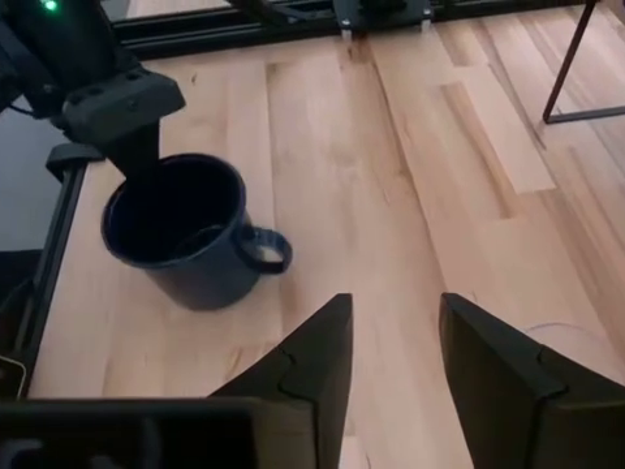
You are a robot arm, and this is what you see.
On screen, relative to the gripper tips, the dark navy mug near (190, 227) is higher.
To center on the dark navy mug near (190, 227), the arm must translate left.
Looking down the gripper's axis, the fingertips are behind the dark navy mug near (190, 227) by 253 millimeters.
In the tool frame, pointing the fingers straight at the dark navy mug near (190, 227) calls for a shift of 165 millimeters left and 67 millimeters down.
